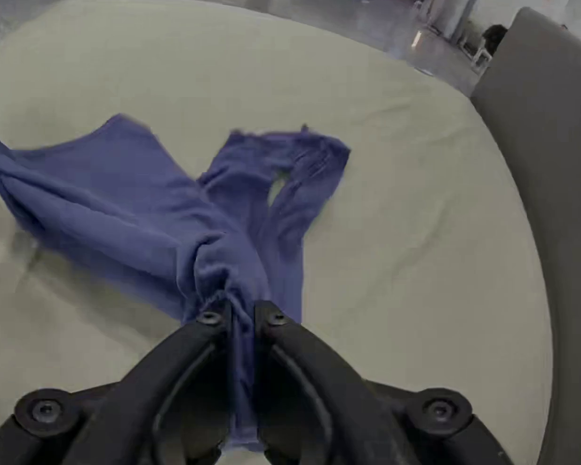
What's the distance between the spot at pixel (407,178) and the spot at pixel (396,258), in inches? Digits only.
7.0
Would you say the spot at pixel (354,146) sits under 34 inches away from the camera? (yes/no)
yes
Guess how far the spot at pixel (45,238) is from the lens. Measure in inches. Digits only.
9.3
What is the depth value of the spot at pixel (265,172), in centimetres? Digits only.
37.2
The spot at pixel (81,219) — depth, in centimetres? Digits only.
24.1
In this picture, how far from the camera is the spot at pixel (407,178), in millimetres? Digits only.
478
